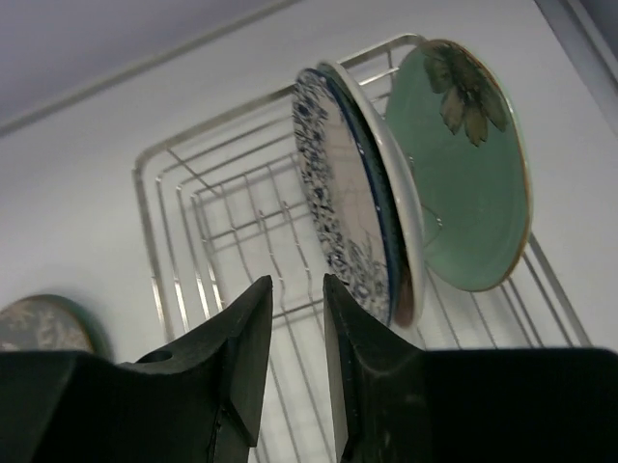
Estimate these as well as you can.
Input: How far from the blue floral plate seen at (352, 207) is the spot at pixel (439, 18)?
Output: 30.2 centimetres
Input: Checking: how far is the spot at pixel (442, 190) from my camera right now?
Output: 31.4 centimetres
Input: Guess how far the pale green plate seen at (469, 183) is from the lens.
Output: 28.1 centimetres
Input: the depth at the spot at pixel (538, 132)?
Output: 40.0 centimetres
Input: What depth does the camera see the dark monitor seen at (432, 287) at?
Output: I can't answer that: there isn't a dark monitor in the photo.
